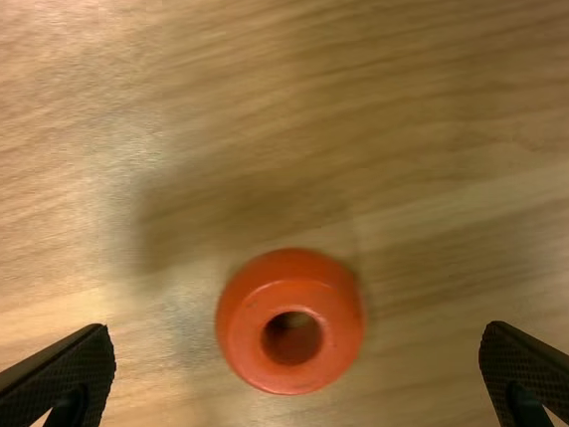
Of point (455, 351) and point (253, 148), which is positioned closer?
point (253, 148)

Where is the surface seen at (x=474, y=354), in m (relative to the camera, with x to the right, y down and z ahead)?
(0.068, 0.051, 0.137)

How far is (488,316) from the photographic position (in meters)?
0.133

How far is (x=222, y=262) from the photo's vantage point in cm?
12.0

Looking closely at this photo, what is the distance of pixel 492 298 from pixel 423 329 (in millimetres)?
26

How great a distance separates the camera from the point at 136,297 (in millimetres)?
122

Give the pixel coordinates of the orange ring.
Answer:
(245, 338)

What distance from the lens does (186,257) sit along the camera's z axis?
0.391 feet

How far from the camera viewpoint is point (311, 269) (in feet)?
0.354

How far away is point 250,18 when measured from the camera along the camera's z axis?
102 millimetres

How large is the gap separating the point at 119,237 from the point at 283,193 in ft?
0.165

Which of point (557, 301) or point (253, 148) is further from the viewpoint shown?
point (557, 301)

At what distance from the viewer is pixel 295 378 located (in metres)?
0.111

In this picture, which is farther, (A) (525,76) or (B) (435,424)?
(B) (435,424)

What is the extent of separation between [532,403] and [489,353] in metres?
0.013

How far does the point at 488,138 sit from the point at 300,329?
0.267ft

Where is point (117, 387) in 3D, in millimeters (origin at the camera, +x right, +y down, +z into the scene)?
(-56, 58, 130)

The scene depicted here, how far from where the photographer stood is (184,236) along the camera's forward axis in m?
0.117
